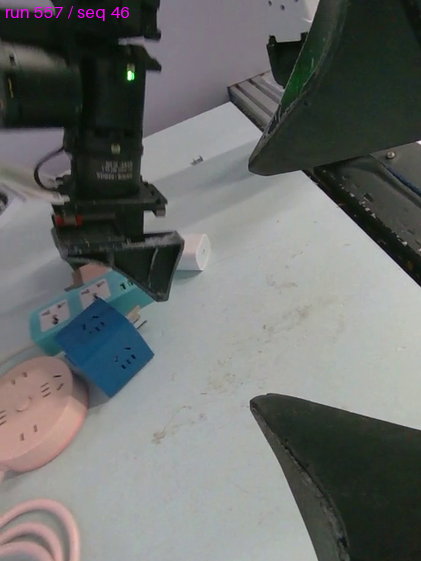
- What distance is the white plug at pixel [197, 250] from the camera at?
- About 42.7 centimeters
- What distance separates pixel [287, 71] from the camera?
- About 48.1 centimeters
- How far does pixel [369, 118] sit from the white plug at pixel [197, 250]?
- About 33.5 centimeters
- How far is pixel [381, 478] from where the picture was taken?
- About 8.7 centimeters
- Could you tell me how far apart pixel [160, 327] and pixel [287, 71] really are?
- About 36.2 centimeters
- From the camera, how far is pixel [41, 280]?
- About 52.0 centimeters
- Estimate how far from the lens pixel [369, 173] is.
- About 46.7 centimeters
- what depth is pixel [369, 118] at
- About 9.7 centimeters
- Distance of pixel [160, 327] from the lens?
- About 40.0 centimeters
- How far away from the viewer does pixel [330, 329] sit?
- About 34.0 centimeters
